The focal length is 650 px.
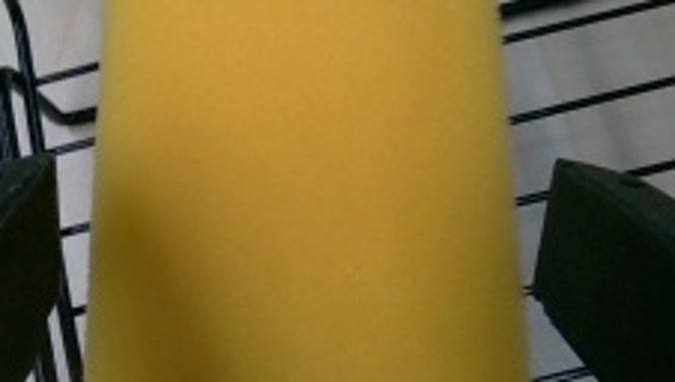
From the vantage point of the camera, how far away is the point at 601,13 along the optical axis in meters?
0.188

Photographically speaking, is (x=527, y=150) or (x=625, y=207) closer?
(x=625, y=207)

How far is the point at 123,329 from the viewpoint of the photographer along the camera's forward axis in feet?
0.329

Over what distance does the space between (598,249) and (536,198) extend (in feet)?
0.314

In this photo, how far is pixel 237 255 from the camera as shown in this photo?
0.341 ft

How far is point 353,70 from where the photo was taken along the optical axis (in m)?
0.111

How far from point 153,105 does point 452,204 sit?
52 millimetres

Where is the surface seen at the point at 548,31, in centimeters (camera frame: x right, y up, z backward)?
(5.7, 4.4, -18.6)

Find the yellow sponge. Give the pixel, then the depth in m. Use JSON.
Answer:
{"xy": [300, 219], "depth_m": 0.106}

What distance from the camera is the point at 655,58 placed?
188 mm

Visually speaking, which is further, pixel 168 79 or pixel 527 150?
pixel 527 150

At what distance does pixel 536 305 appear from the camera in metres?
0.176

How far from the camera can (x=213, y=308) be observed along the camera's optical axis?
10.2 cm

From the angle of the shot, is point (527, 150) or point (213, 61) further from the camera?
point (527, 150)

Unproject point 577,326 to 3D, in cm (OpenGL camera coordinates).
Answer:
(3.0, -1.7, -9.0)

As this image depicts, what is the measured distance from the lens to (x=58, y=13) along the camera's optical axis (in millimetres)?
175
